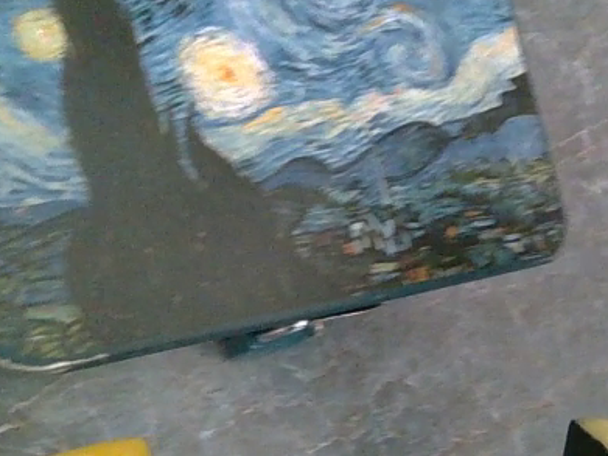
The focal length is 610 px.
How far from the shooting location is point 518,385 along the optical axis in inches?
10.70

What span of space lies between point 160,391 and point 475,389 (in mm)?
135

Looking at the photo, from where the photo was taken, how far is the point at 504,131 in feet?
0.629

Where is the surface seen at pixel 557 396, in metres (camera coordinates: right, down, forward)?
(0.121, 0.080, 0.282)

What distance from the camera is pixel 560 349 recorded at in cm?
29.0

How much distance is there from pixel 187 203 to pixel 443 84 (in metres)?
0.090

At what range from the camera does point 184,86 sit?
0.468 feet

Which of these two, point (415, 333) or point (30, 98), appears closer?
point (30, 98)

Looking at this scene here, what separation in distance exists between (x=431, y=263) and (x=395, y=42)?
6.5 centimetres

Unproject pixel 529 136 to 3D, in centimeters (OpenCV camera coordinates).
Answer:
(7.5, -3.0, 19.7)

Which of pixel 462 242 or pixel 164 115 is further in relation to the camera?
pixel 462 242

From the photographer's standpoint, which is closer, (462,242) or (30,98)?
(30,98)

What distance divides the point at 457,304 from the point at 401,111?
12.1 centimetres

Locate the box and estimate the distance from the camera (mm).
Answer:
(216, 101), 146 mm

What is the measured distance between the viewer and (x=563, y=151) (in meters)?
0.324

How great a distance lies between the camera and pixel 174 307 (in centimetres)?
13.1

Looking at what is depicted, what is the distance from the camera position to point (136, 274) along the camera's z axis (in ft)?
0.423

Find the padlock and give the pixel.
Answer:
(266, 338)

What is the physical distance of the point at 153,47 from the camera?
0.141 metres
